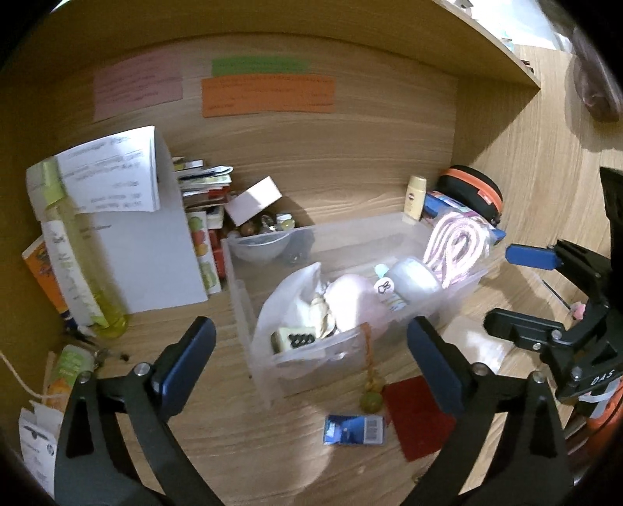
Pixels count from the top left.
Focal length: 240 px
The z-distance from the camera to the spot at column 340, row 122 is 36 centimetres.
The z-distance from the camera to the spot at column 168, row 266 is 24 centimetres.
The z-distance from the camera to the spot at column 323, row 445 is 14 centimetres.
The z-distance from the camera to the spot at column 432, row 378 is 7 centimetres.
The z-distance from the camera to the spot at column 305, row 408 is 17 centimetres.
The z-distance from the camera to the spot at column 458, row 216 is 24 centimetres.
